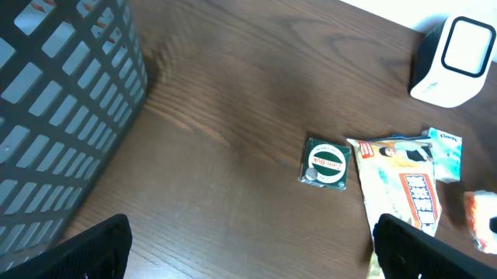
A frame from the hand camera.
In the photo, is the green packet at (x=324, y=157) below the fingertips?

no

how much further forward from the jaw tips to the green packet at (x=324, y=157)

0.241 metres

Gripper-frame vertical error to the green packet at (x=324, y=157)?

down: 0.108 metres

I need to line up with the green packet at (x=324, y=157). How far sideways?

right: 0.106 metres

